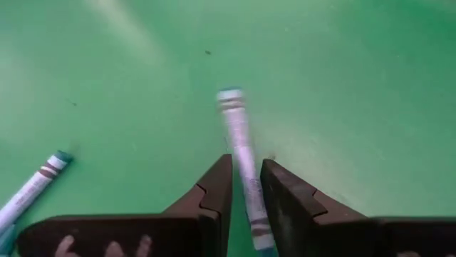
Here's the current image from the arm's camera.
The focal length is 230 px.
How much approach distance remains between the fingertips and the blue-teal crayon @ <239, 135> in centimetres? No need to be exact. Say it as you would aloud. One centimetre.
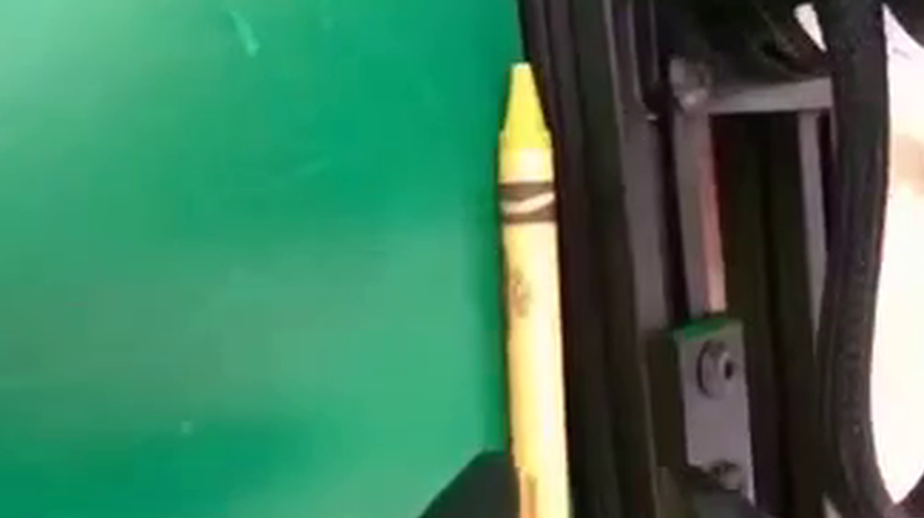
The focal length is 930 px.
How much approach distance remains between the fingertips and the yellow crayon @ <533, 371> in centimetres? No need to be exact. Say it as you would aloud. Five centimetres.
